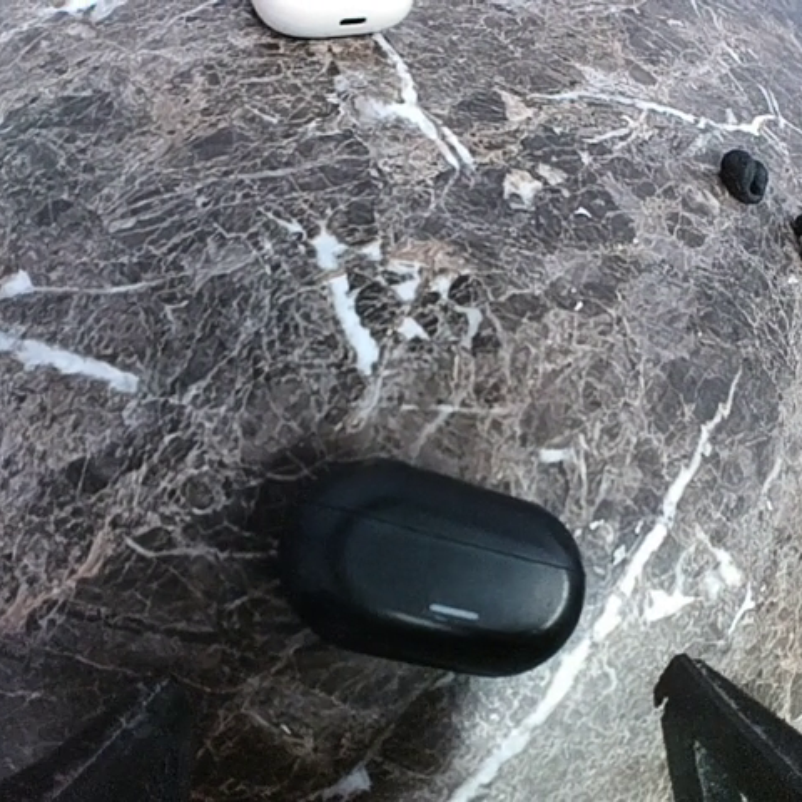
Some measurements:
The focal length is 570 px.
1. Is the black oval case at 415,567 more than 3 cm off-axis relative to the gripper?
nope
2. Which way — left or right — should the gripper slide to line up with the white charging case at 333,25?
left
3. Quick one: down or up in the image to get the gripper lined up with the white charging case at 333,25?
up
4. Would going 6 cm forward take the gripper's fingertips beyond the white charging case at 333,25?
nope
